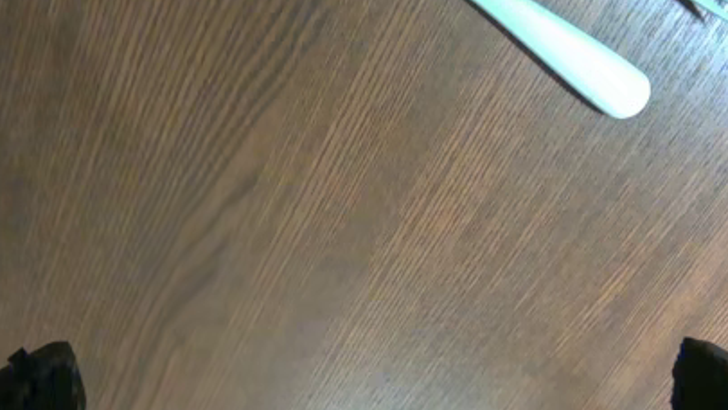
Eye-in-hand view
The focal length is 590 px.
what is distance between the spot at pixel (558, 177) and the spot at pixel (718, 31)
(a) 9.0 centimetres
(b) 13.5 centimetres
a
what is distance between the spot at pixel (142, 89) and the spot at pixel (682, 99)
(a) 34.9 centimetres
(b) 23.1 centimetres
b
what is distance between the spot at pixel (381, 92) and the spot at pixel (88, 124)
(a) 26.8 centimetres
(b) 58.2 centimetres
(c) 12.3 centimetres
c
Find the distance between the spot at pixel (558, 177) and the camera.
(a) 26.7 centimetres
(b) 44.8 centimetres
a
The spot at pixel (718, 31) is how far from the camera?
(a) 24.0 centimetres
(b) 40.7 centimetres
a
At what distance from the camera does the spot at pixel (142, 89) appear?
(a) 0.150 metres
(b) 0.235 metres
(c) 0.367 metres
b
